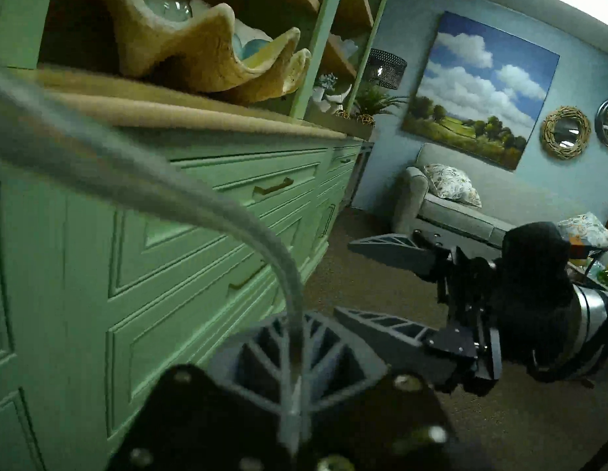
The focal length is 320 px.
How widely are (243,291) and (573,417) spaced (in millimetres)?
1591

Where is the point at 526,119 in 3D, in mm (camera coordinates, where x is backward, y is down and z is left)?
(-2743, -1074, -2089)

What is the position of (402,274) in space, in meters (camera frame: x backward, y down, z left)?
(-2.152, 0.268, -0.672)

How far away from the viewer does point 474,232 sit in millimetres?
2314

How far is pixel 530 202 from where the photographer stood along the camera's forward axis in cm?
275.6

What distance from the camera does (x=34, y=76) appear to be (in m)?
0.222

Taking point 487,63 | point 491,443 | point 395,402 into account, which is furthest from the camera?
point 487,63

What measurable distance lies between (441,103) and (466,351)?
10.801ft

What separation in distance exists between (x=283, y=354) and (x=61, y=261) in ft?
0.745

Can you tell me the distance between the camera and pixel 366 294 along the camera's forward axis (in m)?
1.729

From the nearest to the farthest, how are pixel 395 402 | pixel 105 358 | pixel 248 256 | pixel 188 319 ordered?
pixel 395 402
pixel 105 358
pixel 188 319
pixel 248 256

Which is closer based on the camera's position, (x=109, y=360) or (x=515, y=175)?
(x=109, y=360)

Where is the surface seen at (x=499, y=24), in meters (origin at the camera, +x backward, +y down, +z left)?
(-2.587, -1.941, -1.824)

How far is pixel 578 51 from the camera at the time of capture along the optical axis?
243.1 centimetres

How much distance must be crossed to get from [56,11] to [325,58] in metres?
1.120

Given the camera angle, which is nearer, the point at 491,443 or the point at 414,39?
the point at 491,443

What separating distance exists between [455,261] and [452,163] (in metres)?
2.986

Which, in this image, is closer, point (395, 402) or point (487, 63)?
point (395, 402)

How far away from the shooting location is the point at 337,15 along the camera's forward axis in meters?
1.579

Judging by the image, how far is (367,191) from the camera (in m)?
3.332

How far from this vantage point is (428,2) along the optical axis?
8.922ft

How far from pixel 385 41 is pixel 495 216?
1.968 m

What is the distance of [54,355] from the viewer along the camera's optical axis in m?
0.250
